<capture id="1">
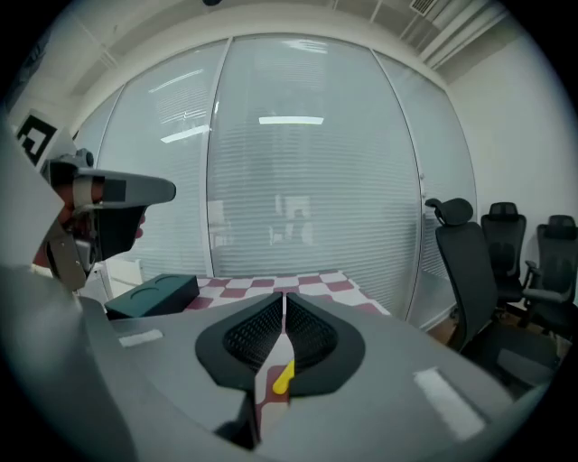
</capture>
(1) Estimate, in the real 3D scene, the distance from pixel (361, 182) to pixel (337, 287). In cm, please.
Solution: I get 43.5 centimeters.
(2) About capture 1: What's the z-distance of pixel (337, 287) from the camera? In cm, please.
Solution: The depth is 39.6 centimeters.
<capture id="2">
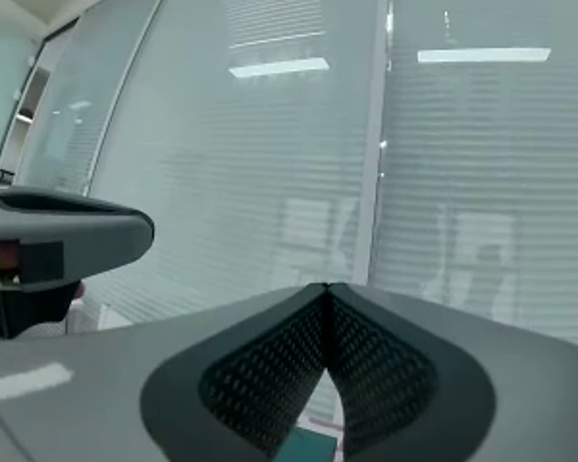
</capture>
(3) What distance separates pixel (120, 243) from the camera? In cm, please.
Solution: Its depth is about 14.3 centimeters.
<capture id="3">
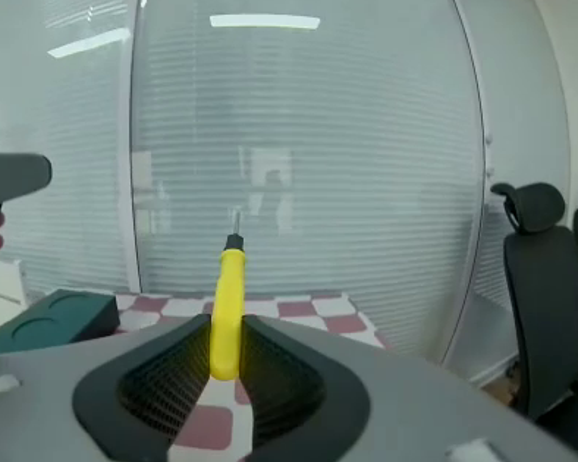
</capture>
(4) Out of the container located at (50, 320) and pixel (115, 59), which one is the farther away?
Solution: Pixel (115, 59) is the farther one.
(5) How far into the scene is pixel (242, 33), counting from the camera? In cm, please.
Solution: Depth: 40.4 centimeters.
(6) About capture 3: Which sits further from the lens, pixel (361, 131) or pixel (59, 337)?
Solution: Pixel (361, 131) is farther.
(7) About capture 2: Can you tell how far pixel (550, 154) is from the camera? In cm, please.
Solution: 41.8 centimeters from the camera.
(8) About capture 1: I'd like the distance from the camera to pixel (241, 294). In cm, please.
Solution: Looks like 38.8 centimeters.
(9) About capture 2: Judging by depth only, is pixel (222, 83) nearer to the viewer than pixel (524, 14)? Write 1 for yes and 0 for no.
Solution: 0
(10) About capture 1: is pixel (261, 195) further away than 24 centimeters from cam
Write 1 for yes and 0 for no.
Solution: 1
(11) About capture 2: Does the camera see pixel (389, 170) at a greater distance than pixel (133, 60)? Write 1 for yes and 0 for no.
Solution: 0
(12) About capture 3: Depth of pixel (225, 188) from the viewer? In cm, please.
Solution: The depth is 48.4 centimeters.
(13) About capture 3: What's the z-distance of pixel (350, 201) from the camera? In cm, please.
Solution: Maybe 55.2 centimeters.
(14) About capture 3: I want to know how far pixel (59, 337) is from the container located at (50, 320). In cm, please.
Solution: It's about 6.0 centimeters.
